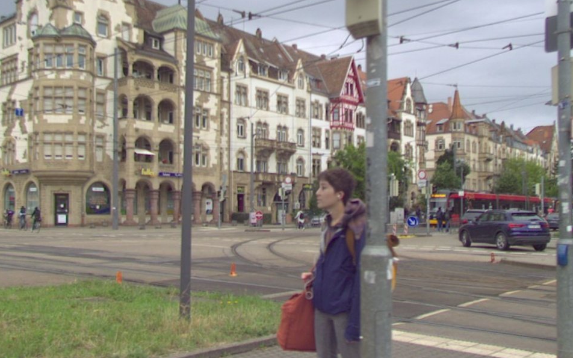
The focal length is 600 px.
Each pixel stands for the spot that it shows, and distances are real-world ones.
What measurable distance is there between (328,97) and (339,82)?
236cm

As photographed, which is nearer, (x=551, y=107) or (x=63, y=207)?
(x=551, y=107)

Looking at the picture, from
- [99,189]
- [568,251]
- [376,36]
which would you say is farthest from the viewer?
[99,189]

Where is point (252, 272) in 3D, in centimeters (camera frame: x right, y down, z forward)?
(-89, 232, 1522)

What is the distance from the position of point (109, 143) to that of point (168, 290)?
42449 mm

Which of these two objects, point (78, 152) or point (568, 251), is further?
point (78, 152)

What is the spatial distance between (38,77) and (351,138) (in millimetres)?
42794

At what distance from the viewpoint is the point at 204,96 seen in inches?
2263

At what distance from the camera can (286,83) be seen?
70.9 metres

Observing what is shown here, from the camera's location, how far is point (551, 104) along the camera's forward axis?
37.7 meters

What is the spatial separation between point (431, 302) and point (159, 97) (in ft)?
151

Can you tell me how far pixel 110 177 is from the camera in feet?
168

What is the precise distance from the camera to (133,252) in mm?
21981

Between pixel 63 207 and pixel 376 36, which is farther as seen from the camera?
pixel 63 207

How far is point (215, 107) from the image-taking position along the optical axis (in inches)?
2309

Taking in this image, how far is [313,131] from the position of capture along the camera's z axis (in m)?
75.2

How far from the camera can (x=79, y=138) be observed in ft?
158

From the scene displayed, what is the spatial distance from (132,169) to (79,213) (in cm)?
570

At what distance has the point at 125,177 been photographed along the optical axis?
5079 centimetres

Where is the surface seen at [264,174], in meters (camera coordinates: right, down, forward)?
(-2.56, -0.45, 67.26)

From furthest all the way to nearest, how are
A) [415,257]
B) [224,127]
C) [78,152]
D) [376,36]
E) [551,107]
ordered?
[224,127] → [78,152] → [551,107] → [415,257] → [376,36]

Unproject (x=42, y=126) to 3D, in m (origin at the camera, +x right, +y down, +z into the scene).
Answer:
(-19.71, -4.13, 47.61)

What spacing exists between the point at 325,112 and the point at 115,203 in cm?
3804
